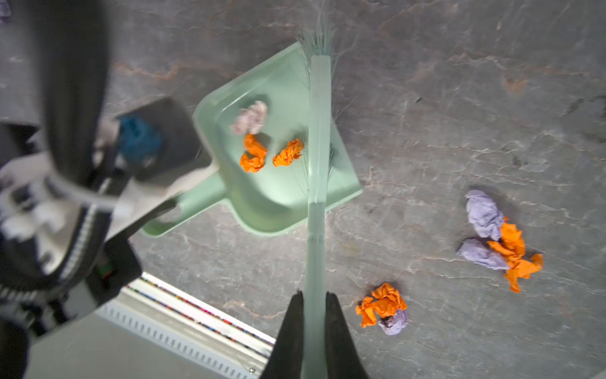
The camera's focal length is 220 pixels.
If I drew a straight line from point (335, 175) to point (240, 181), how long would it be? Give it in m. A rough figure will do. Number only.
0.10
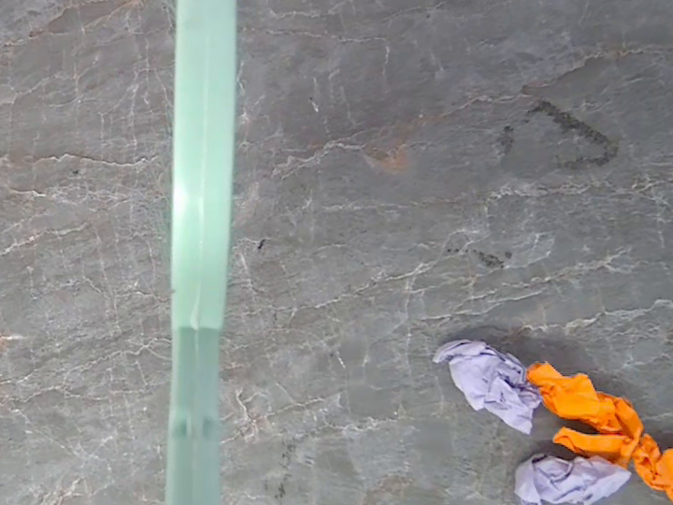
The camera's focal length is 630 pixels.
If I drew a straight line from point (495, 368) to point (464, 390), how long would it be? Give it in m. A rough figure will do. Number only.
0.02
